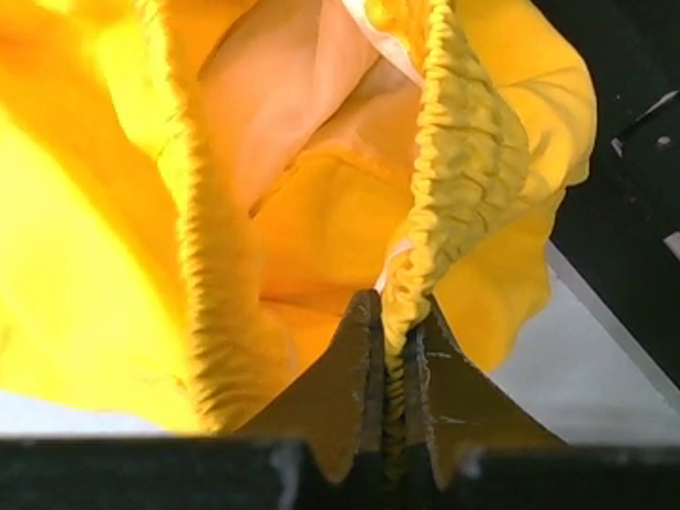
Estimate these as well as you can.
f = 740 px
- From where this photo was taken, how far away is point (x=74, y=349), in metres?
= 0.21
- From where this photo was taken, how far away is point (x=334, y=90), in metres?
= 0.23
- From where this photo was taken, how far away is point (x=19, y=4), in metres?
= 0.23
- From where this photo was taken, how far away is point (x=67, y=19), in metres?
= 0.23
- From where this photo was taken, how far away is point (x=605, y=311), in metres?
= 0.29
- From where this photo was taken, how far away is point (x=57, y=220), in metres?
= 0.21
